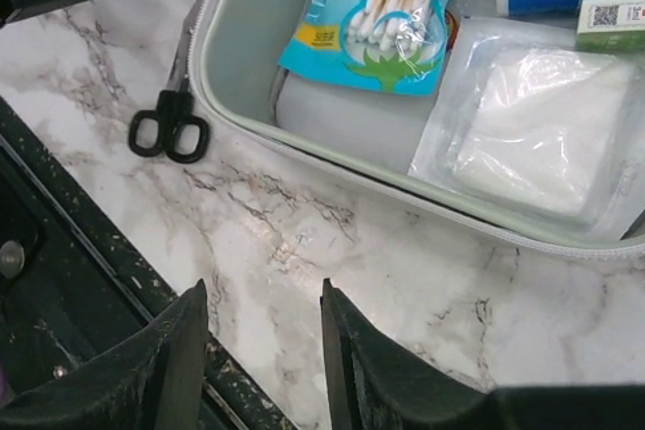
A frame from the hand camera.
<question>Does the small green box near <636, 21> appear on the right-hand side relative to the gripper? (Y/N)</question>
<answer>Y</answer>
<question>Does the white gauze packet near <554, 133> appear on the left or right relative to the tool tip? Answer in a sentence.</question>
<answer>Compared with the jaws, the white gauze packet near <554, 133> is off to the right.</answer>
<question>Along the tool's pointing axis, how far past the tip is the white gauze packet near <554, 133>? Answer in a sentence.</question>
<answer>In the pointing direction, the distance still to close between the jaws and the white gauze packet near <554, 133> is 4.0 inches.</answer>
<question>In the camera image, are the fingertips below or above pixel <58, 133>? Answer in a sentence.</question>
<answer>The fingertips appear below pixel <58, 133> in the camera image.</answer>
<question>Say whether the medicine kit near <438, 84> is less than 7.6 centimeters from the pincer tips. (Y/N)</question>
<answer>N</answer>
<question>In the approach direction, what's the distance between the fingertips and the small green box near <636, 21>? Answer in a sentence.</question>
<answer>Along the tool axis, the small green box near <636, 21> sits beyond the tool tip by 4.5 inches.</answer>
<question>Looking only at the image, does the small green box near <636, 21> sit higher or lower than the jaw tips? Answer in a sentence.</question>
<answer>The small green box near <636, 21> is higher in the image.</answer>
